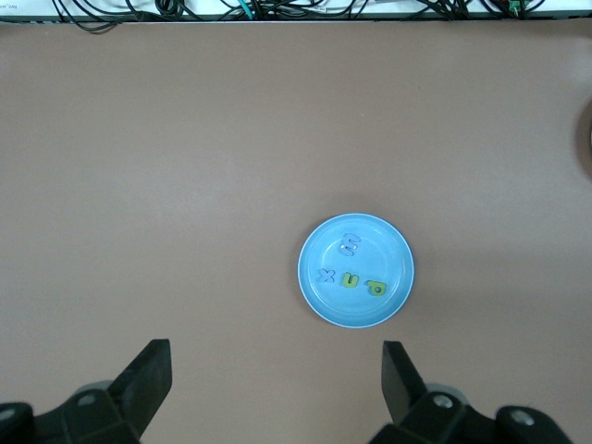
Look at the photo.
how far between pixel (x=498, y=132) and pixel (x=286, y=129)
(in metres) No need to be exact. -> approximately 0.38 metres
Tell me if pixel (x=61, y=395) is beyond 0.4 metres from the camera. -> yes
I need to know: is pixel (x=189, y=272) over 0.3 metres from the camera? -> yes
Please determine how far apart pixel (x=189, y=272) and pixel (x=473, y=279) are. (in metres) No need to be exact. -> approximately 0.51 metres
